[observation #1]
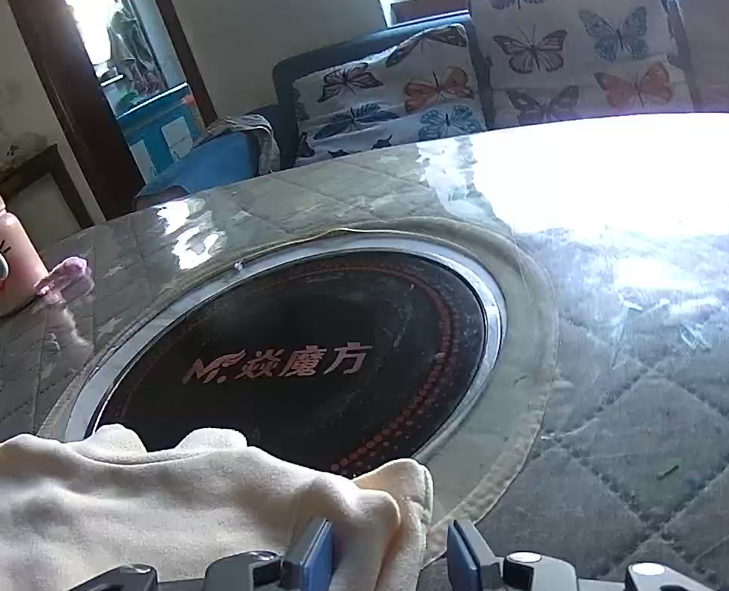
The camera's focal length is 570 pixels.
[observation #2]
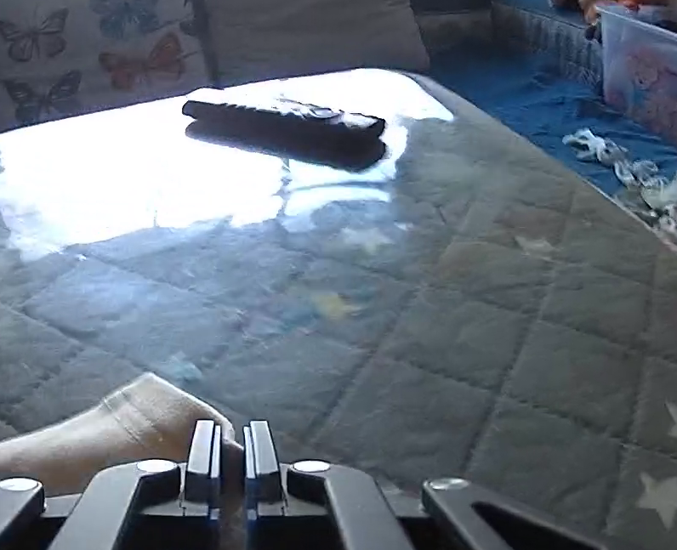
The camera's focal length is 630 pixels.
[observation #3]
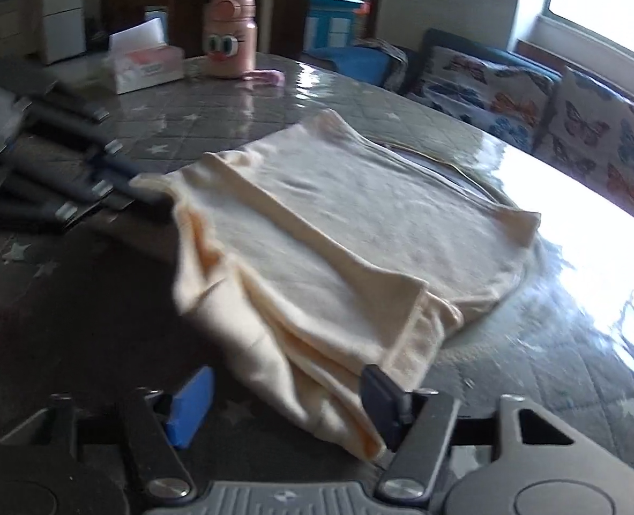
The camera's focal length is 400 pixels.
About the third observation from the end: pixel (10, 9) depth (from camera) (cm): 212.2
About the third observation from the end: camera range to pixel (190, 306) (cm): 39.6
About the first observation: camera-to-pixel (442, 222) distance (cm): 37.9
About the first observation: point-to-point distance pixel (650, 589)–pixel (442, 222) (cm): 32.3
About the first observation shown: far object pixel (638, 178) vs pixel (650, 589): pixel (638, 178)
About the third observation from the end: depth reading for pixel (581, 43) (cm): 146.5
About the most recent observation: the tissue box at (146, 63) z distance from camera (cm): 53.0
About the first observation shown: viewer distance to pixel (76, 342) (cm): 41.4
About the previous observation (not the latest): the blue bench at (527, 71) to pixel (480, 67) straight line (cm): 13.5
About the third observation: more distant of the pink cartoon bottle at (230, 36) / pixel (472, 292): pink cartoon bottle at (230, 36)
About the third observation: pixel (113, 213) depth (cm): 19.6
